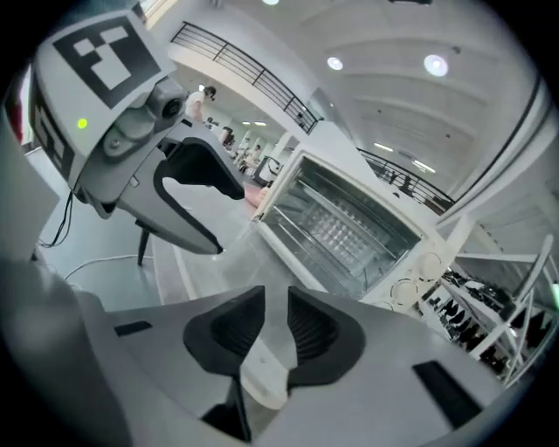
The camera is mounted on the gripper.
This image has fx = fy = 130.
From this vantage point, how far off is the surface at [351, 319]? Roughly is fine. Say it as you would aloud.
fifty millimetres
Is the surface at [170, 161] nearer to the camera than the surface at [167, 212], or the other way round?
the surface at [167, 212]
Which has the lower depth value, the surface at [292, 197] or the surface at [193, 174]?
the surface at [193, 174]
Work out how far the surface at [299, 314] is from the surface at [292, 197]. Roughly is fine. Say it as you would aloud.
three hundred forty-eight millimetres
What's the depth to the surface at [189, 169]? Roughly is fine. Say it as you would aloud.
one hundred twenty-eight millimetres
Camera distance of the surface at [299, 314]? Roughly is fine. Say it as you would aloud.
eighty-three millimetres
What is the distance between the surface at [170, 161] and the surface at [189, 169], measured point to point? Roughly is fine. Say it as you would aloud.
twenty-three millimetres
